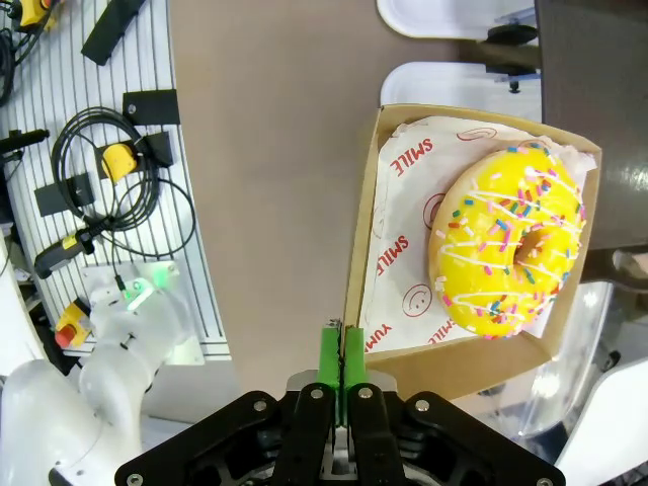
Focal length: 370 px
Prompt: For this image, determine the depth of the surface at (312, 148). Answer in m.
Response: 0.423 m

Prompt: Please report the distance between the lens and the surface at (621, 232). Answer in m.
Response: 0.252 m

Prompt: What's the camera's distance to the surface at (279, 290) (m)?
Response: 0.494 m

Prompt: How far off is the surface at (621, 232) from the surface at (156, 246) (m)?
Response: 0.687 m

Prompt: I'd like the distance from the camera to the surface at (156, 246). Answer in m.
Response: 0.625 m

